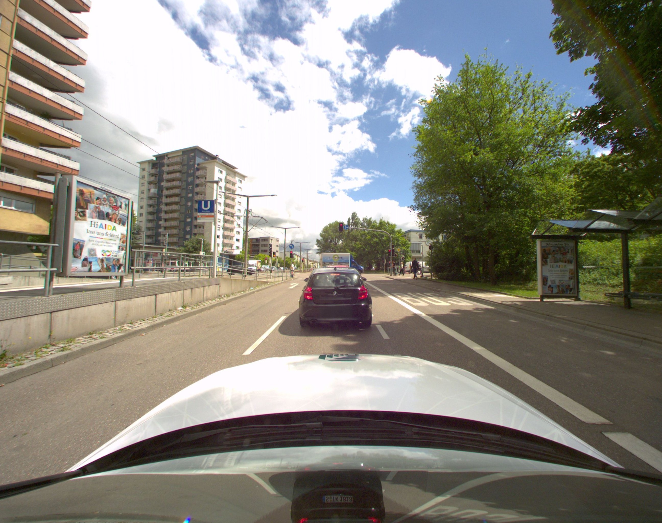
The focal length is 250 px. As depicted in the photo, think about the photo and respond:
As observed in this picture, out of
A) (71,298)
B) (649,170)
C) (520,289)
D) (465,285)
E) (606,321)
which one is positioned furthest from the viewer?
(465,285)

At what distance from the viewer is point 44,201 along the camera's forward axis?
2252 cm

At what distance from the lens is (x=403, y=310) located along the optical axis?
7783 millimetres

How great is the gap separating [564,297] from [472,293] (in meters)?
3.08

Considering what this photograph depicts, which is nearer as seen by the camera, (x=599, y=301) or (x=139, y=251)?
(x=139, y=251)

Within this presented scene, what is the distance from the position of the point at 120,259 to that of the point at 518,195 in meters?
17.1

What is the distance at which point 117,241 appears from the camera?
5.59 meters

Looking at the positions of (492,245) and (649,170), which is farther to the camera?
(492,245)

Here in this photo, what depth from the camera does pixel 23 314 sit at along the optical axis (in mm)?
3833

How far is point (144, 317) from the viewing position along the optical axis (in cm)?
630

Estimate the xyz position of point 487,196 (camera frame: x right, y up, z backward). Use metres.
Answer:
(9.07, 3.75, -14.79)

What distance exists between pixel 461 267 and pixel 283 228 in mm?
40311

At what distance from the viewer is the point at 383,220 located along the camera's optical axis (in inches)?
2366

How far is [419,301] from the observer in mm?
9713

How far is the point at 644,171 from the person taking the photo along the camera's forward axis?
847cm

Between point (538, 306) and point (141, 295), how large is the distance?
11088mm

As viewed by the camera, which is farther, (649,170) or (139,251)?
(649,170)

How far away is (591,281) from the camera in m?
12.3

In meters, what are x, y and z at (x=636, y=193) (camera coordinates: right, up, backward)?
(28.91, 6.30, -23.82)

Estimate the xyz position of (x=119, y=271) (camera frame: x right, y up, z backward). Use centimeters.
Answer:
(-490, -26, -562)

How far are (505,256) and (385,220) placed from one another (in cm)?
3917

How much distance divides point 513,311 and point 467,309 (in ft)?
4.21

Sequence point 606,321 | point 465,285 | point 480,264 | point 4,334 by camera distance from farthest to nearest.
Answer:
point 480,264 → point 465,285 → point 606,321 → point 4,334
